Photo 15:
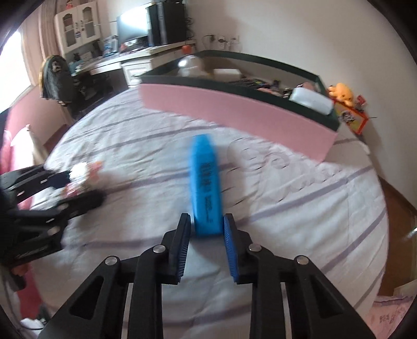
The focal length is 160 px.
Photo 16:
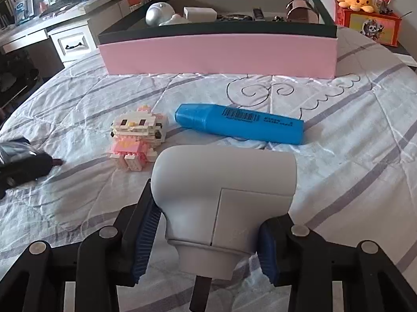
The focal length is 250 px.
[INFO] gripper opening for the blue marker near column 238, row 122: 0.9 in
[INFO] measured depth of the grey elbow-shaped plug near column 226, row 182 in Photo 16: 3.2 in
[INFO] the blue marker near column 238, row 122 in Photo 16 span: 4.1 in
